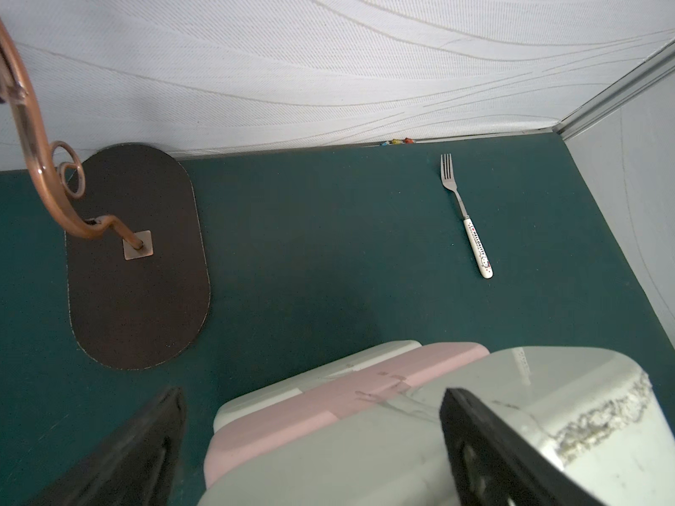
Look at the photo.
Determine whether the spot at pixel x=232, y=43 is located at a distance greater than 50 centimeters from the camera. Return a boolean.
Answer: false
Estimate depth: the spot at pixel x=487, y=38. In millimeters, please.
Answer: 327 millimeters
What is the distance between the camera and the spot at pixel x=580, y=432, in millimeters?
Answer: 108 millimeters
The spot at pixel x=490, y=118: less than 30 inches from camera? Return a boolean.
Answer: true
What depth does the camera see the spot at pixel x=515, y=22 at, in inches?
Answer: 12.6 inches
